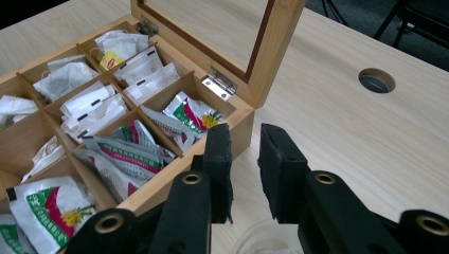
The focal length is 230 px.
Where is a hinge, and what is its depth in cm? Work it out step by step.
Location: (220, 85)
Endpoints: (214, 92), (225, 77)
Apparent size = sqrt((225 - 214)^2 + (92 - 77)^2) = 19 px
Real size ≈ 2.0 cm
Distance from the camera = focal length * real size / apparent size = 230 * 2.0 / 19 = 24.2 cm
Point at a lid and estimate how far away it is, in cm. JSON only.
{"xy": [241, 28], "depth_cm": 40.4}
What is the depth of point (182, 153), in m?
0.20
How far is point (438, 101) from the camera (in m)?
0.31
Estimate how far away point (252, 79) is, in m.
0.21
